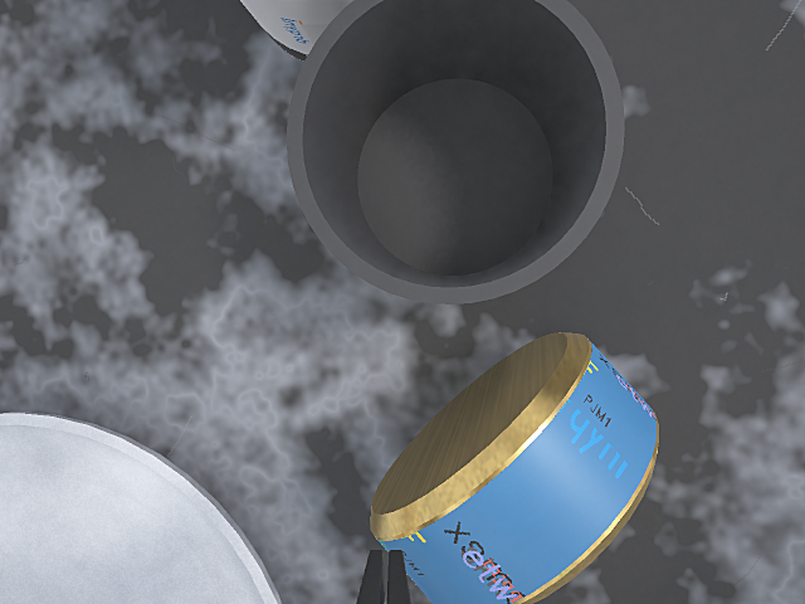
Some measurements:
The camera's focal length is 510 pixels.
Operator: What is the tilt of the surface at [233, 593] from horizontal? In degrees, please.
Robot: 16°
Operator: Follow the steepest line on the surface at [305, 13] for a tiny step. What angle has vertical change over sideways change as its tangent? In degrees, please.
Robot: 90°
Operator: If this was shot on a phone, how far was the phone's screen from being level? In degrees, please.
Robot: 7°
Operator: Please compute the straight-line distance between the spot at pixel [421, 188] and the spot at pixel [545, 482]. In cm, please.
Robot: 11 cm
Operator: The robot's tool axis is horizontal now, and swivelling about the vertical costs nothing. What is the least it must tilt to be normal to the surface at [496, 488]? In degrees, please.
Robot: 86°
